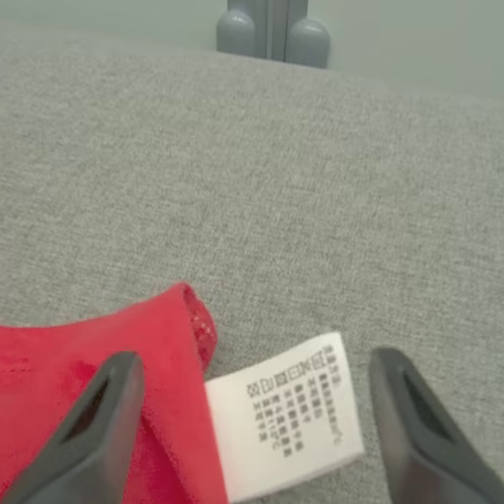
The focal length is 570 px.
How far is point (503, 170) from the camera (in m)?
0.214
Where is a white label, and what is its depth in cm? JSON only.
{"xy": [282, 405], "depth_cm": 11.4}
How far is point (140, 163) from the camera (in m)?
0.208
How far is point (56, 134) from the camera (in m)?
0.219
